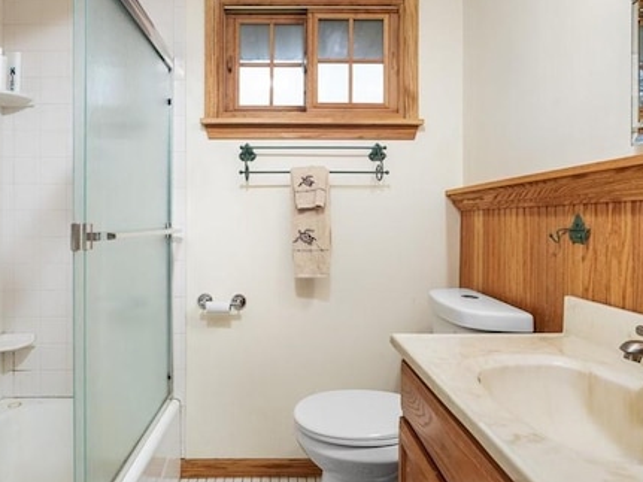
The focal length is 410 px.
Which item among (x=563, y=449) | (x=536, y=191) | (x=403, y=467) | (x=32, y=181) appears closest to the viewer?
(x=563, y=449)

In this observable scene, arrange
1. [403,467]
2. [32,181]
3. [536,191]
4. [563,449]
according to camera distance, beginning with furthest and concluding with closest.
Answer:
[32,181], [536,191], [403,467], [563,449]

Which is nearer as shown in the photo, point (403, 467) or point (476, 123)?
point (403, 467)

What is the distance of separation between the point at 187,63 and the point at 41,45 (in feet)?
2.14

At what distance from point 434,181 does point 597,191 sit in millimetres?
820

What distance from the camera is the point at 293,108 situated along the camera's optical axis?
180cm

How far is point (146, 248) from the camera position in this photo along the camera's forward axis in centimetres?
144

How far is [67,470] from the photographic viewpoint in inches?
63.3

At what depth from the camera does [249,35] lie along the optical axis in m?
1.79

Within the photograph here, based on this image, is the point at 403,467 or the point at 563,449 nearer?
the point at 563,449

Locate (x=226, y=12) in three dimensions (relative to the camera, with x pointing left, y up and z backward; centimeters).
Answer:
(44, 103, -174)

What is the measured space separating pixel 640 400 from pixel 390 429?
699mm

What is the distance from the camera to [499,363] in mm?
925

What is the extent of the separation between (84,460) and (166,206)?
96cm

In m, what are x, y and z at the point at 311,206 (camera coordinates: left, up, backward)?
(0.05, 0.15, -1.69)

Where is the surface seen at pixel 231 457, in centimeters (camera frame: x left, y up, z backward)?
(40, -94, -180)

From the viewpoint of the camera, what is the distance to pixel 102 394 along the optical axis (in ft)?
3.63

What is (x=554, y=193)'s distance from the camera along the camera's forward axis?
120 centimetres

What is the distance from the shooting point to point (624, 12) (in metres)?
1.00

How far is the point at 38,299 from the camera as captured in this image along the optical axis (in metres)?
1.69

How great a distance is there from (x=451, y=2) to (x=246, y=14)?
908mm

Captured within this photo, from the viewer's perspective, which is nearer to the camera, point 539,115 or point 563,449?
point 563,449

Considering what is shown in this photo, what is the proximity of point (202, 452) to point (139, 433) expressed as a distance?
48 centimetres
